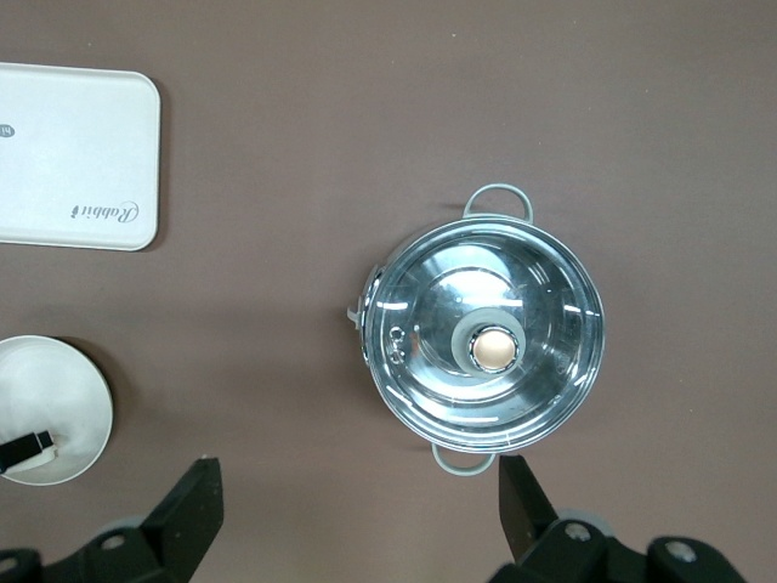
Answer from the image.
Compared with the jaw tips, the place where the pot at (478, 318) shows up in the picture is higher.
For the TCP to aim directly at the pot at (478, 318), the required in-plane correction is 94 millimeters right and 5 millimeters up.
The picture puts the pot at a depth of 436 millimeters.
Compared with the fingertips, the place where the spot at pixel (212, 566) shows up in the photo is lower.
